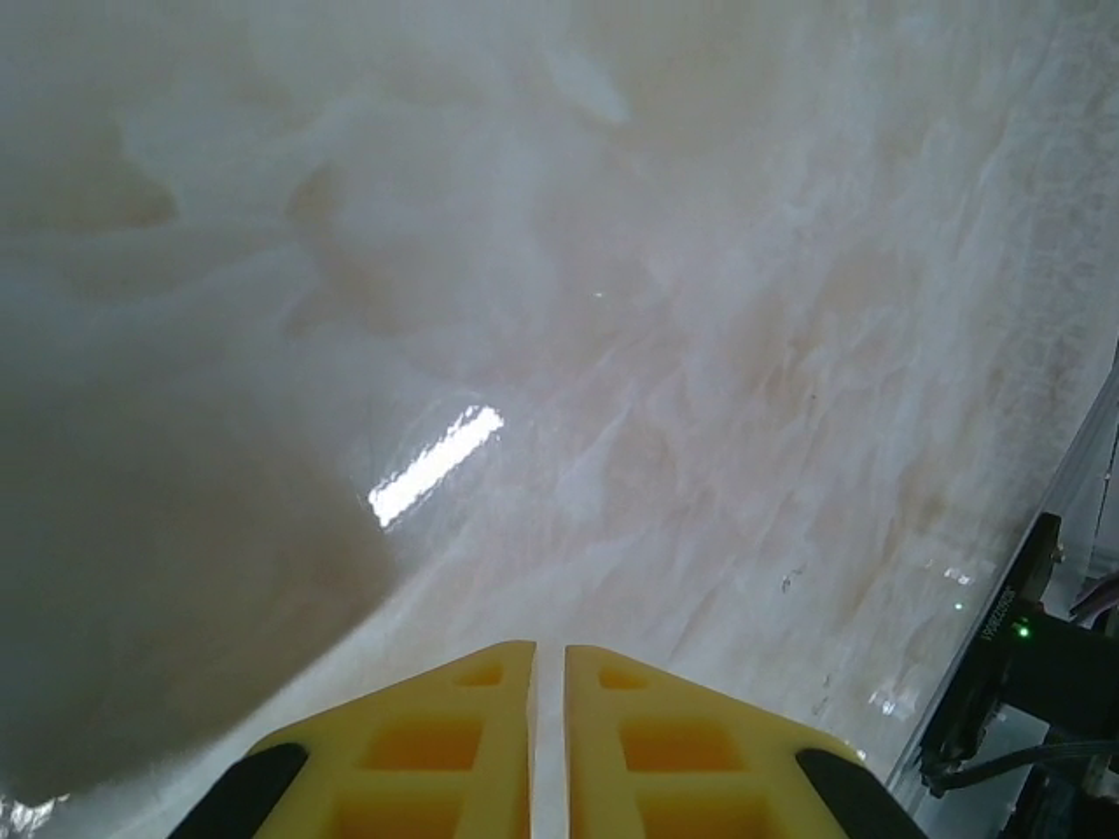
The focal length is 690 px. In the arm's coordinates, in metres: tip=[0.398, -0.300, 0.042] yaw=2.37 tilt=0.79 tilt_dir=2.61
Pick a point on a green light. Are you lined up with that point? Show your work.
Green light: at (1021, 630)
Spot straight below the gripper: (450, 609)
Offset right in the picture ~ 0.399 m
Offset up in the picture ~ -0.174 m
Picture right, in the arm's axes = (cos(yaw), sin(yaw)) = (cos(2.37), sin(2.37)) = (-0.717, 0.697)
Picture up, in the arm's axes = (-sin(yaw), cos(yaw)) = (-0.697, -0.717)
Move = offset right * picture right + offset up * picture up = 0.399 * (-0.717, 0.697) + (-0.174) * (-0.697, -0.717) = (-0.165, 0.403) m
Target = tip + move = (0.398, -0.300) + (-0.165, 0.403) = (0.233, 0.103) m
Length of the move = sqrt((-0.165)**2 + 0.403**2) = 0.435 m
Lined up (within 0.02 m)? 0.435 >= 0.02, so no
